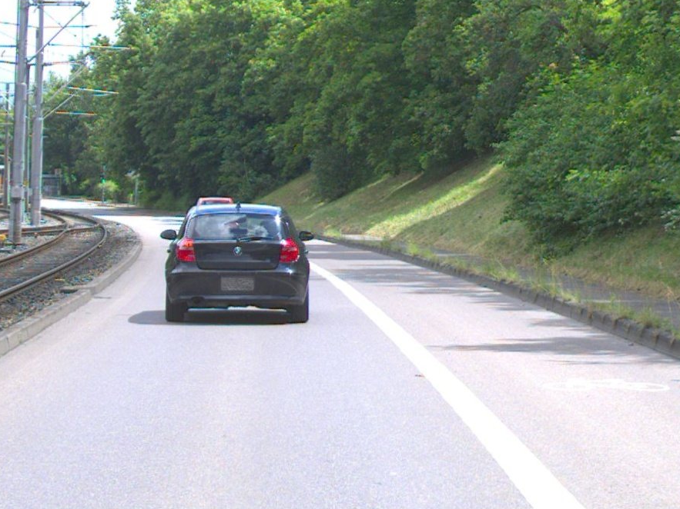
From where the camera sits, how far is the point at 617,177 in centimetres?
4173

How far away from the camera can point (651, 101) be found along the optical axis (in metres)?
41.2

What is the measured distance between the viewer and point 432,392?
20.3 metres

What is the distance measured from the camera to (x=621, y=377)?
22303 millimetres

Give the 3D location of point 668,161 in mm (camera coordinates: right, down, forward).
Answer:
(5292, -1500, 42540)

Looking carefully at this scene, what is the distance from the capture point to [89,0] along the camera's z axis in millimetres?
79778

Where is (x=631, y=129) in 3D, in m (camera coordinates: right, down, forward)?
(5.12, -2.19, 46.36)

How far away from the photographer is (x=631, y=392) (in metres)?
20.6

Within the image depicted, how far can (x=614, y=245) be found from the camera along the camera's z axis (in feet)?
152

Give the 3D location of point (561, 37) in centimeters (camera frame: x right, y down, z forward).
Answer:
(446, -435, 5313)

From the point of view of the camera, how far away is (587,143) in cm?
4844

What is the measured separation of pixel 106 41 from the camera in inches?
3138
